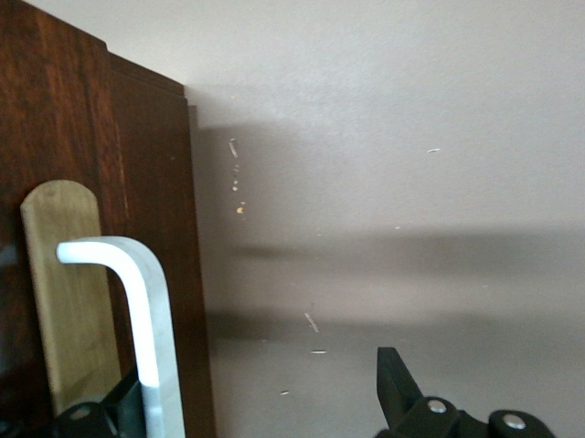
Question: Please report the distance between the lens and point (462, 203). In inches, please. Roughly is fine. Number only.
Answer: 9

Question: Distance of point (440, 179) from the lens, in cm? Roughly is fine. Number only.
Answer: 23

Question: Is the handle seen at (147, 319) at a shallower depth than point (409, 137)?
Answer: Yep.

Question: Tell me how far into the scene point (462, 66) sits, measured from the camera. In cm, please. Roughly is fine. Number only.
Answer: 22

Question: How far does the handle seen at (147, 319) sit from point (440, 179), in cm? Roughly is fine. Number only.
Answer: 19

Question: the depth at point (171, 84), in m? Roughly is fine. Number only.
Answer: 0.25

